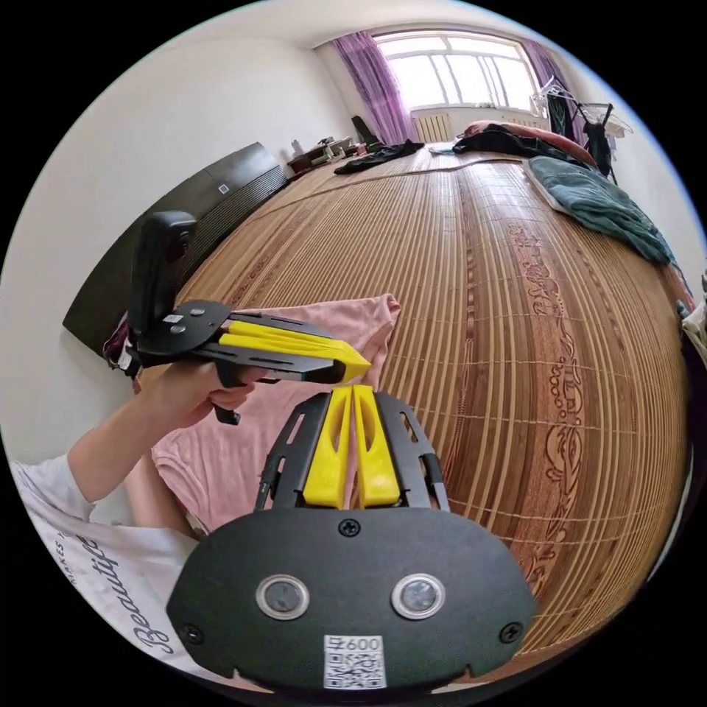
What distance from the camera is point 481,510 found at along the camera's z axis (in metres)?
0.130

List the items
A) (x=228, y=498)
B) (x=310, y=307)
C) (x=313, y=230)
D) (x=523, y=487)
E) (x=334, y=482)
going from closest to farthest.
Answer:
(x=334, y=482) → (x=523, y=487) → (x=228, y=498) → (x=310, y=307) → (x=313, y=230)

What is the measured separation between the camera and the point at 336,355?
137 millimetres

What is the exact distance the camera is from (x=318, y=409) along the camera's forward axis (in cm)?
9.3

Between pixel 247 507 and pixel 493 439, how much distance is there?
0.991 ft

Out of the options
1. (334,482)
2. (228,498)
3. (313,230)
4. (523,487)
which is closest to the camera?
(334,482)

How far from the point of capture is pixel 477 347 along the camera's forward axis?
208 millimetres

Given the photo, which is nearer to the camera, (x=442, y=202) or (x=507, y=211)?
(x=507, y=211)

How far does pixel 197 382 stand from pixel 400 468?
13.7cm

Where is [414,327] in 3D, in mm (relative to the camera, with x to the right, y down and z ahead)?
(77, -47, 259)

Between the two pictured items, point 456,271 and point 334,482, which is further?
point 456,271

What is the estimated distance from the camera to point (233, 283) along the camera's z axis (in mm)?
574

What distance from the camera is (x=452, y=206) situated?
365 millimetres

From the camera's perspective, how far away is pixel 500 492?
0.129m

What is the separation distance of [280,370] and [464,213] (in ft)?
1.549

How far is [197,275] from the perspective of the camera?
2.873ft

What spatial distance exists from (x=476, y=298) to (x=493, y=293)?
2.5cm

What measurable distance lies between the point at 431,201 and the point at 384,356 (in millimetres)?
451

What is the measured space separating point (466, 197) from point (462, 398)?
0.487m

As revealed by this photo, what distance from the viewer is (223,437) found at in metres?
0.289

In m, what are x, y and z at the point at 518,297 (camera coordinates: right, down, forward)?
(0.199, -0.080, 0.199)

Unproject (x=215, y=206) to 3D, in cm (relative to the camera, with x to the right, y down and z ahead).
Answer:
(-106.7, -120.9, 111.6)

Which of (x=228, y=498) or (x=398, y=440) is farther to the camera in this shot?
(x=228, y=498)
